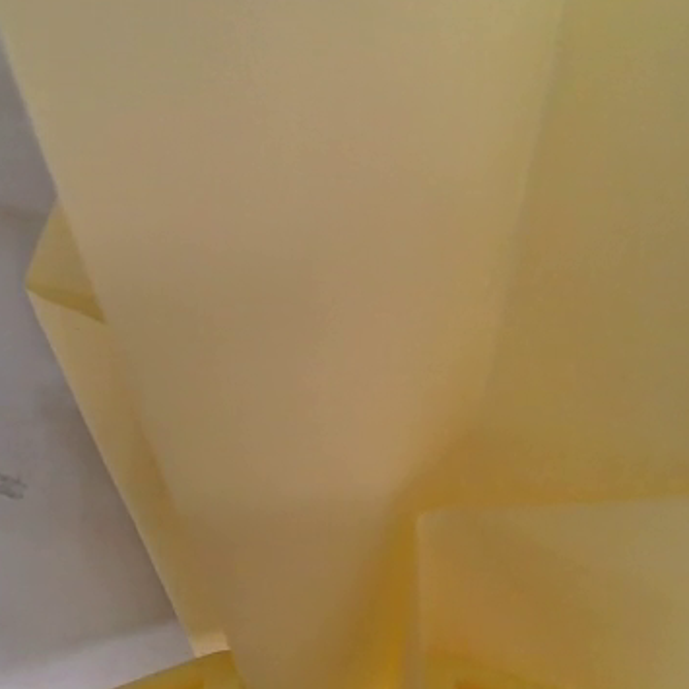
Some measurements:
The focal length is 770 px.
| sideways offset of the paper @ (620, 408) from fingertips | Right: 4.7cm |
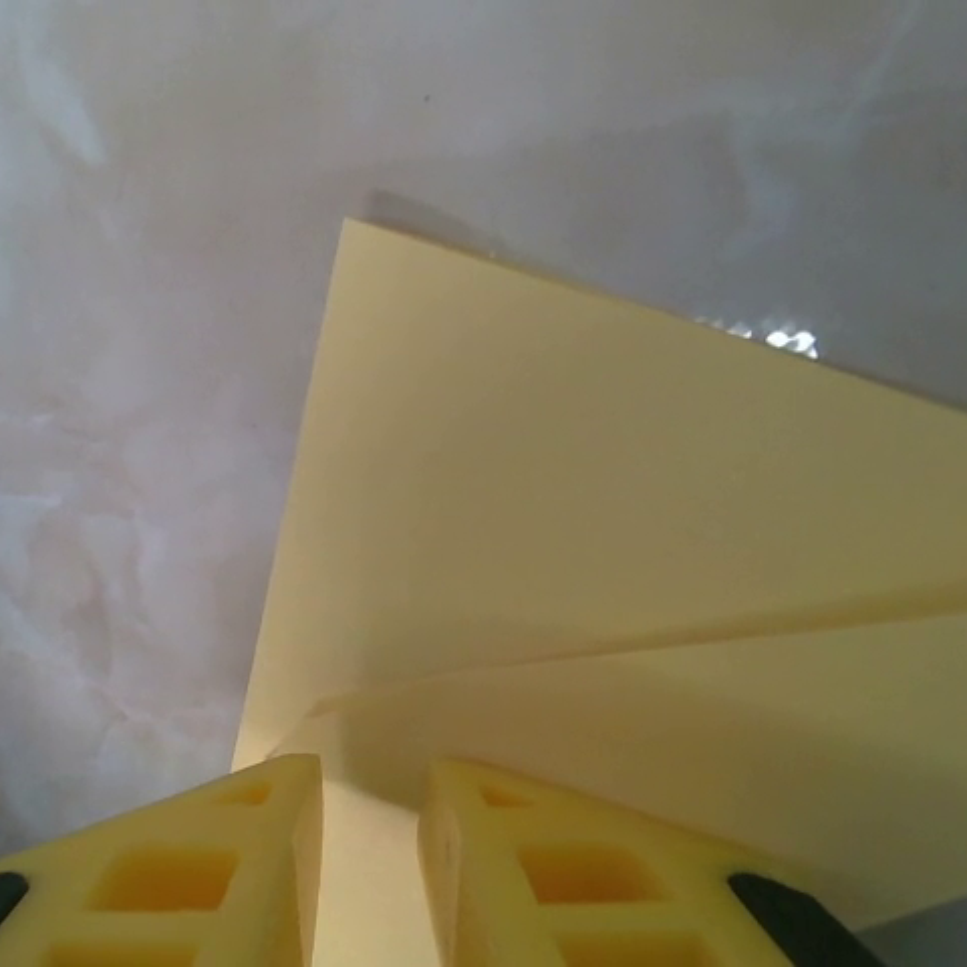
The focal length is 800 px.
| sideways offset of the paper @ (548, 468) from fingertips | Right: 1.6cm |
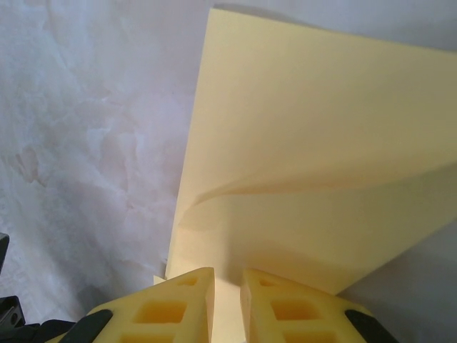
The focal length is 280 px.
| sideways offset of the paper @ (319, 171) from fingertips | Right: 2.2cm |
